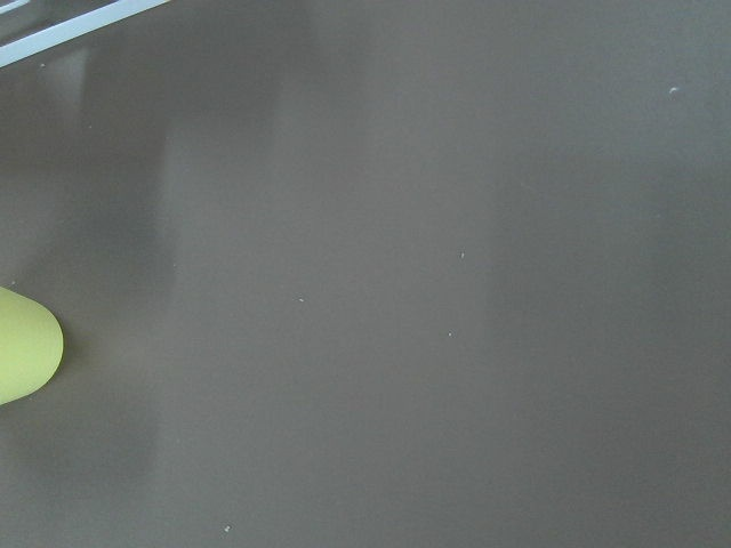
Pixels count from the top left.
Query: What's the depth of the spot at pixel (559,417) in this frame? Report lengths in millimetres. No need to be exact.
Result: 308
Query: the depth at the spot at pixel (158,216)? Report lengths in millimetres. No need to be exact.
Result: 317
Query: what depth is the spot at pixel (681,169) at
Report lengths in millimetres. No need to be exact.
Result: 331
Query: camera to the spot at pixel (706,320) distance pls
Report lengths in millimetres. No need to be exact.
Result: 318
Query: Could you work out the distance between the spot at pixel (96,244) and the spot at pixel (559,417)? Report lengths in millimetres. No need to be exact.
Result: 289
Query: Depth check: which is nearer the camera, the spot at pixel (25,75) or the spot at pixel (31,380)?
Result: spot at pixel (31,380)
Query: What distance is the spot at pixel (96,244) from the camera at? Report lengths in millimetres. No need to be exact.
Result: 313
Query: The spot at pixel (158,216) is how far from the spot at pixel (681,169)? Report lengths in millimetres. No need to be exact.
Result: 322
